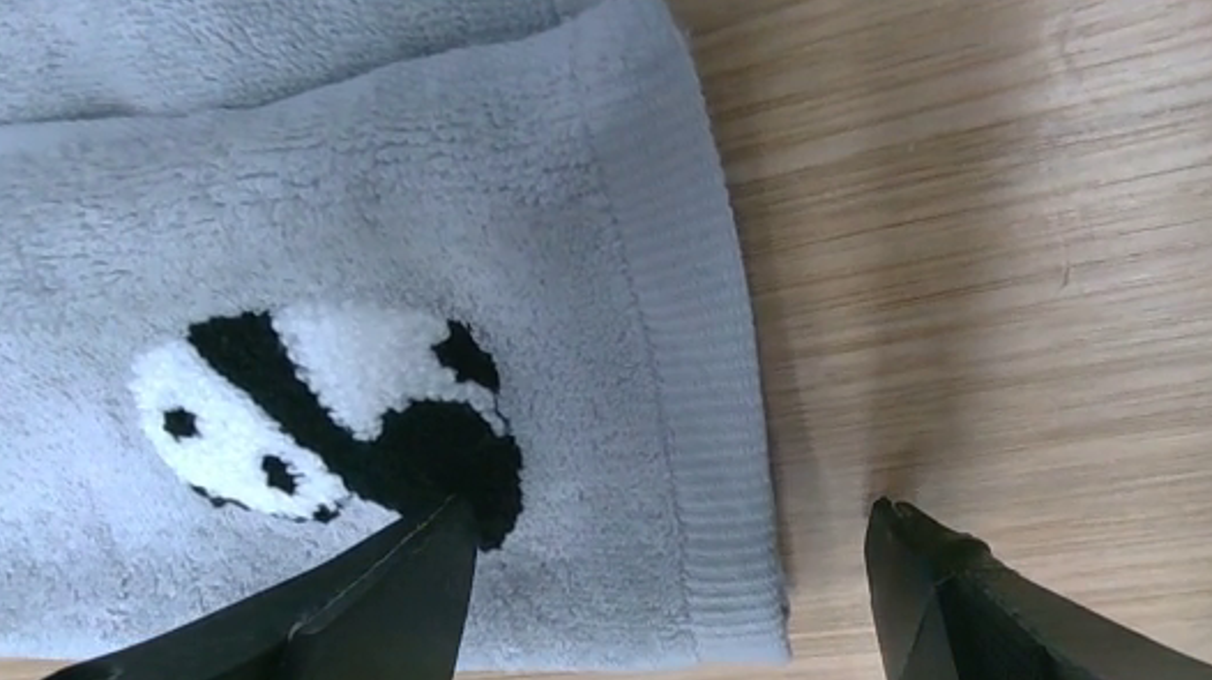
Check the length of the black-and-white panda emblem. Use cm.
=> about 6.6 centimeters
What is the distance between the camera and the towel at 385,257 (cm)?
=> about 13.4 centimeters
